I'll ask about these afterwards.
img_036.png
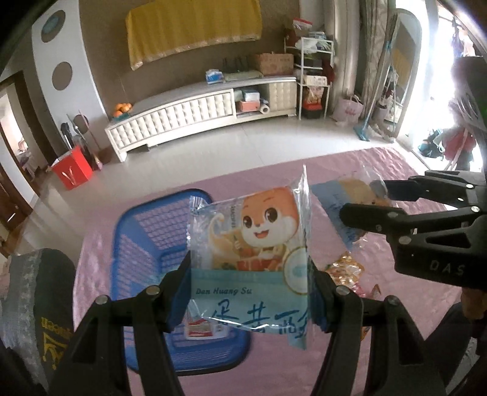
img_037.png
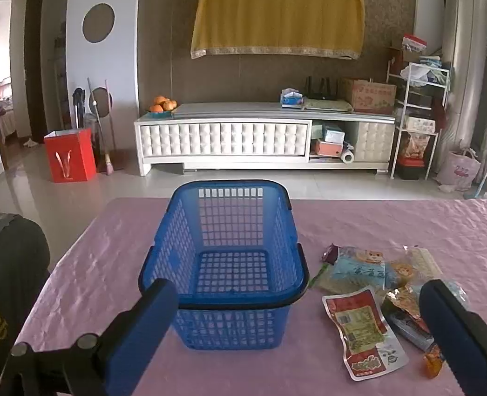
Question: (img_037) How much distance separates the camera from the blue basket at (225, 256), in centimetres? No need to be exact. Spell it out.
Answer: fifty centimetres

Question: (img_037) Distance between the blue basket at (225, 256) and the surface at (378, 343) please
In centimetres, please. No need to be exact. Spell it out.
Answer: twenty-nine centimetres

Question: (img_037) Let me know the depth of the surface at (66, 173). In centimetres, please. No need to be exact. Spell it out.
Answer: one hundred seventy-seven centimetres

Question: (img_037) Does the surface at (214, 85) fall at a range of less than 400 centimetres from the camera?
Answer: yes

